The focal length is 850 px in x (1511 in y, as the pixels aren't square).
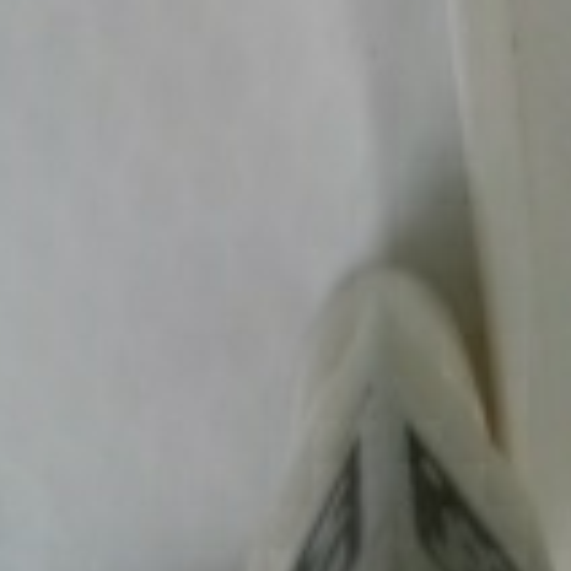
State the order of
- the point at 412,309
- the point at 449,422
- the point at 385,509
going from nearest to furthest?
the point at 385,509 < the point at 449,422 < the point at 412,309

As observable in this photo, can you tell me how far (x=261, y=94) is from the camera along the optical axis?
146mm

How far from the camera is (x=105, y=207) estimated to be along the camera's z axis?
0.150m

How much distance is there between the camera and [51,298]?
6.04 inches

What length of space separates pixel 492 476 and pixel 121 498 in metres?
0.071

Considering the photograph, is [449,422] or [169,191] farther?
[169,191]

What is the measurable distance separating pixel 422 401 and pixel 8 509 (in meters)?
0.086

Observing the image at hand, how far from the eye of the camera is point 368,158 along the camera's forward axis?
0.477ft

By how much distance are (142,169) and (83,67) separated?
0.013 m

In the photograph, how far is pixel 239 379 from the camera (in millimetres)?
153

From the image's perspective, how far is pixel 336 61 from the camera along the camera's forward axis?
14.4 cm

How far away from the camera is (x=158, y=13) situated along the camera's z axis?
0.145 metres

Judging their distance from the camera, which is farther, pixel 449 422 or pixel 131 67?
pixel 131 67

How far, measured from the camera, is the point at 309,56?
0.472ft

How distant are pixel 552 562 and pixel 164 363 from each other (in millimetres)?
70

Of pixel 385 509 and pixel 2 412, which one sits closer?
pixel 385 509

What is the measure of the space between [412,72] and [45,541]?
8.0cm

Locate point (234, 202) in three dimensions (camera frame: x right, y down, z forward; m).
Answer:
(-0.009, -0.008, 0.149)

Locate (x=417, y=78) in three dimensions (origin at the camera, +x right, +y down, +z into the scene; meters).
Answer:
(0.022, -0.020, 0.143)

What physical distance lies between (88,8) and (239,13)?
0.079ft

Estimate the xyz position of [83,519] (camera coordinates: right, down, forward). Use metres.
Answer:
(-0.036, 0.024, 0.159)

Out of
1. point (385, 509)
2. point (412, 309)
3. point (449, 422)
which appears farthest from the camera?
point (412, 309)

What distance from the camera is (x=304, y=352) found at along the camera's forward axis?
150mm
